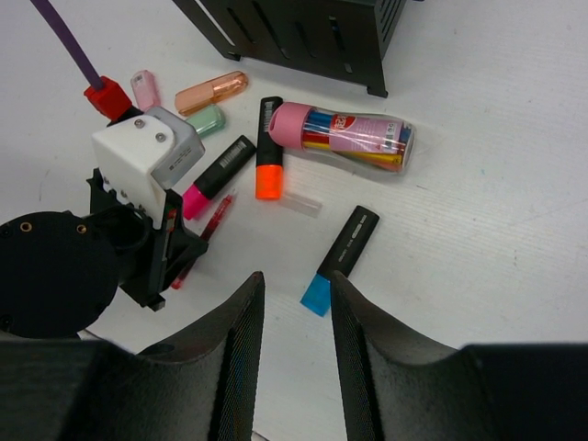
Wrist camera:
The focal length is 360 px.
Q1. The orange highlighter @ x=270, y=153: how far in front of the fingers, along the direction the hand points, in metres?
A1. 0.198 metres.

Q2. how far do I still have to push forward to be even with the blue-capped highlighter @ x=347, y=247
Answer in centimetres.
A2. 11.1 centimetres.

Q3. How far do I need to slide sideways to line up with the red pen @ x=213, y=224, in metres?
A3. 0.090 metres left.

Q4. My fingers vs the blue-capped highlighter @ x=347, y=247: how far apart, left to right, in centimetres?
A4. 4.3 centimetres right.

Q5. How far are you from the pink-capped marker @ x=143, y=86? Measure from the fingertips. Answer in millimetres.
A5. 362 millimetres.

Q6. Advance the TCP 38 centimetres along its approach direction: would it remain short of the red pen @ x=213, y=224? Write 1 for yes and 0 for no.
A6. 0

